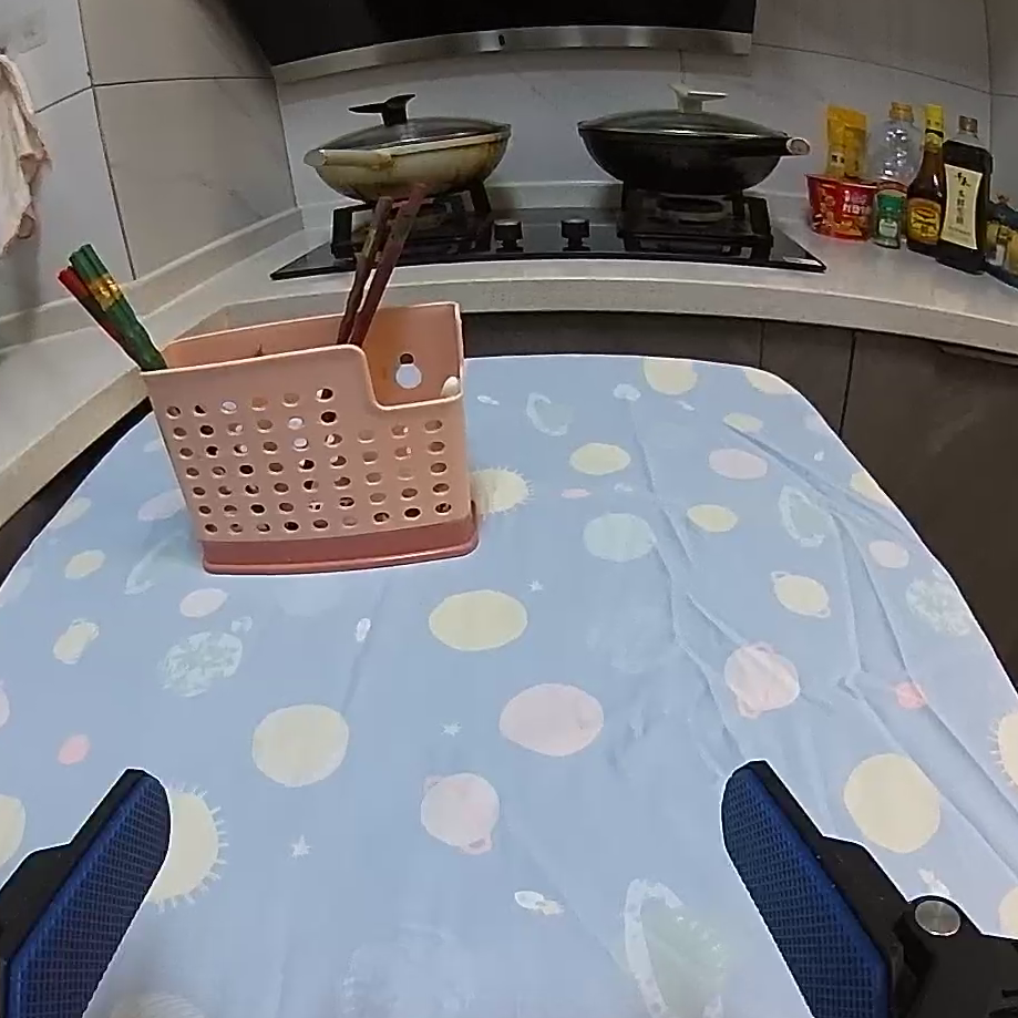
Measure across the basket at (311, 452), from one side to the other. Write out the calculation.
Physical size ≈ 16.0 cm
Edge pixels: (298, 319), (328, 570)
Apparent size = √((328 − 298)² + (570 − 319)²) = 253 px
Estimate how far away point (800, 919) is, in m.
0.07
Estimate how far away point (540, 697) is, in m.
0.33
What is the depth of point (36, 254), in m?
0.81
